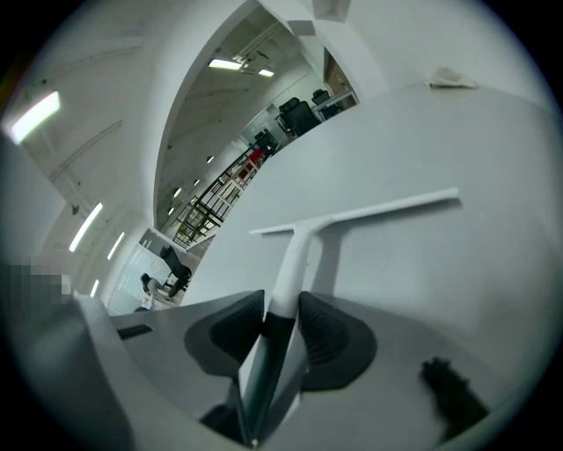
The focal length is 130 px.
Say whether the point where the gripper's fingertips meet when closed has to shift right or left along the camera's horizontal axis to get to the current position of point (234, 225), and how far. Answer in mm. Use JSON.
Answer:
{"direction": "left", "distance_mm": 130}

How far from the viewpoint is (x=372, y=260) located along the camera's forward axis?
0.085 meters

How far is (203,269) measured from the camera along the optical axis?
1.101ft

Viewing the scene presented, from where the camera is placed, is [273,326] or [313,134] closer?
[273,326]

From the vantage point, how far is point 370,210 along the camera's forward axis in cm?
9.6

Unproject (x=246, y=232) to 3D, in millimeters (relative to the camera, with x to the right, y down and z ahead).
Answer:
(-75, 14, 272)

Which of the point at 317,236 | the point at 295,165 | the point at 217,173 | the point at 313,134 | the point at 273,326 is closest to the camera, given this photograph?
the point at 273,326

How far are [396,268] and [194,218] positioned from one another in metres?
5.440

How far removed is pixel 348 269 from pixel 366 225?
0.043 meters

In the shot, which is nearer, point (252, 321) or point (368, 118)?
point (252, 321)

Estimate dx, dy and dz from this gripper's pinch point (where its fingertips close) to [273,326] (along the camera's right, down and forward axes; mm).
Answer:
(0, 20, -23)

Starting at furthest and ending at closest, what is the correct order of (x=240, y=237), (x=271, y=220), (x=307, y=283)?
(x=240, y=237), (x=271, y=220), (x=307, y=283)

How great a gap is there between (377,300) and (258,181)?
0.553m

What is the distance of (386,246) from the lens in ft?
0.273

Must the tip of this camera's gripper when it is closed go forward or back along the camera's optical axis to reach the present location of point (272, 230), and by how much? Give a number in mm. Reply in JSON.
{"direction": "forward", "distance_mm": 80}

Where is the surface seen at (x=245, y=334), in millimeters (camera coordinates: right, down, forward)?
(-24, 71, 72)

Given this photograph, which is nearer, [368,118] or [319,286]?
[319,286]

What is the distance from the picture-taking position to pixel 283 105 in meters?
1.788

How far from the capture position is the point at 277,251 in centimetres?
16.6

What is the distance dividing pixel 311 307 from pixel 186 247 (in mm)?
6701

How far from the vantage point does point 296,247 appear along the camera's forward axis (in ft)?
0.362

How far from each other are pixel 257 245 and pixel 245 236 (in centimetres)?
6.4

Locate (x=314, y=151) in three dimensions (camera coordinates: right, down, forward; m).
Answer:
(0.087, -0.204, 0.327)

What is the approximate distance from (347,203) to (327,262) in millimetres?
72

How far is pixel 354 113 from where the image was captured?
1.170 feet

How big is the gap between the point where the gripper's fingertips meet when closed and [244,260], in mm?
117

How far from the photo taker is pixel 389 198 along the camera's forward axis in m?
0.104
